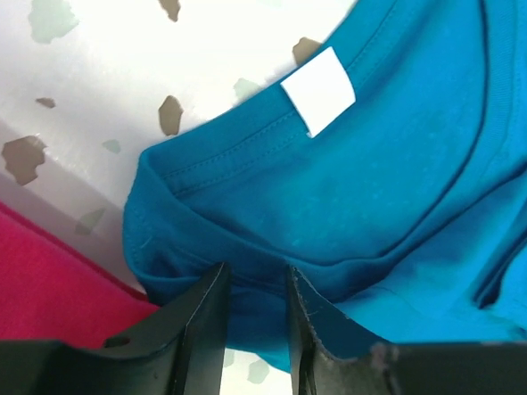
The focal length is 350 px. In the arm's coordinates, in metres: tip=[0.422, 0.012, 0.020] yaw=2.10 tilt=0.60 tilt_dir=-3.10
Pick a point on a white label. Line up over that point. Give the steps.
White label: at (318, 89)
Spot straight below the gripper: (256, 270)
Gap right in the image ≈ 0.027 m
Gap up in the image ≈ 0.074 m
Image right, in the arm's axes = (cos(yaw), sin(yaw)) = (cos(2.10), sin(2.10)) = (-0.505, 0.863)
Image up, in the arm's axes = (-sin(yaw), cos(yaw)) = (-0.863, -0.505)
Move = gap right · image right + gap up · image up = 0.027 · (-0.505, 0.863) + 0.074 · (-0.863, -0.505) = (-0.077, -0.014) m
New position = tip + move = (0.422, 0.012) + (-0.077, -0.014) = (0.345, -0.002) m
Length of the move = √((-0.077)² + (-0.014)²) = 0.078 m
Lined up to begin with (within 0.02 m)? 0.078 ≥ 0.02, so no
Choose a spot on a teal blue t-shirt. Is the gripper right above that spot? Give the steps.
Teal blue t-shirt: at (406, 209)
Spot straight below the gripper: (256, 270)
Gap right in the image ≈ 0.080 m
Gap up in the image ≈ 0.018 m
Image right, in the arm's axes = (cos(yaw), sin(yaw)) = (cos(2.10), sin(2.10)) = (-0.505, 0.863)
Image up, in the arm's axes = (-sin(yaw), cos(yaw)) = (-0.863, -0.505)
Move = gap right · image right + gap up · image up = 0.080 · (-0.505, 0.863) + 0.018 · (-0.863, -0.505) = (-0.056, 0.060) m
New position = tip + move = (0.422, 0.012) + (-0.056, 0.060) = (0.366, 0.072) m
Length of the move = √((-0.056)² + 0.060²) = 0.082 m
Lined up (within 0.02 m)? 0.082 ≥ 0.02, so no
